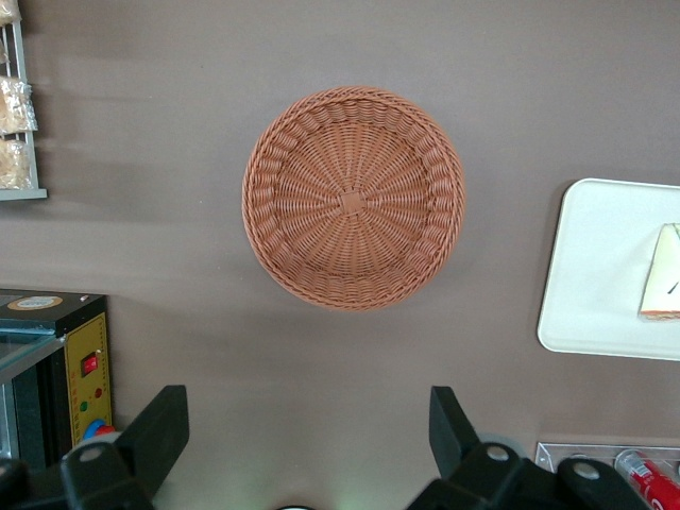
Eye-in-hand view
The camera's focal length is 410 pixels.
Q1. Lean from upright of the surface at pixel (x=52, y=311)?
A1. 0 degrees

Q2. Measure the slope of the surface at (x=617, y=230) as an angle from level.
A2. 1 degree

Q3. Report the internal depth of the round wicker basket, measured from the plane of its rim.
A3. 45 mm

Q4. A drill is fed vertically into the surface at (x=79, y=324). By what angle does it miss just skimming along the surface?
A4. 2 degrees

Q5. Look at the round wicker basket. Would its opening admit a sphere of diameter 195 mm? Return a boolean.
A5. true

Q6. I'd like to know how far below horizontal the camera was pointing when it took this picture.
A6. 79 degrees

